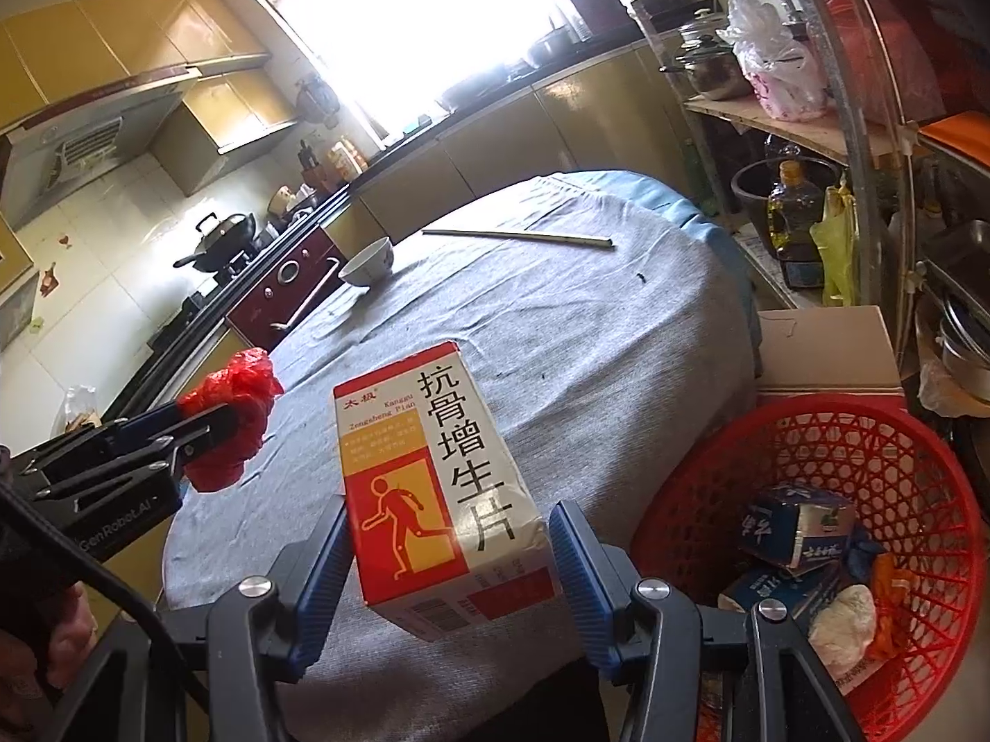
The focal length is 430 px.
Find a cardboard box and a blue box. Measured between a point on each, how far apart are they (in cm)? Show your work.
Cardboard box: pixel (451, 544), depth: about 9.6 cm
Blue box: pixel (798, 528), depth: about 18.1 cm
Difference in the image plane: about 21.1 cm
Depth difference = 18.1 - 9.6 = 8.5 cm
Total distance = sqrt(difference in the image plane^2 + depth difference^2) = sqrt(21.1^2 + 8.5^2) = 22.7 cm
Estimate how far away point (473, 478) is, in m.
0.107
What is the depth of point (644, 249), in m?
0.333
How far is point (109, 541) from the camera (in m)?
0.103
